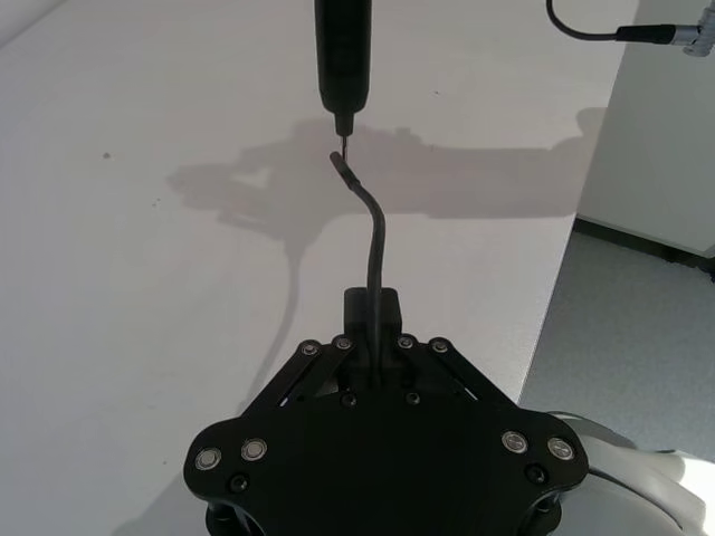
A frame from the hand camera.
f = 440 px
* **the spot at pixel (359, 395) depth from viewpoint:** 12.0 centimetres
* **the spot at pixel (464, 39) to the spot at pixel (706, 326) dist:** 120.9 centimetres
* **dist the spot at pixel (231, 48) to the spot at pixel (359, 395):** 45.6 centimetres
* **closest between the spot at pixel (231, 48) and the spot at pixel (80, 136):** the spot at pixel (80, 136)
* **viewer distance to the spot at pixel (464, 39):** 48.1 centimetres
* **farther item, the spot at pixel (535, 213) vs the spot at pixel (706, 326):** the spot at pixel (706, 326)
